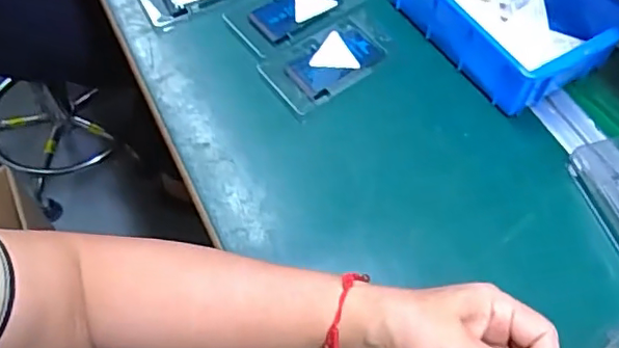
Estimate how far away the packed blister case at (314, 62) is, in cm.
57.3
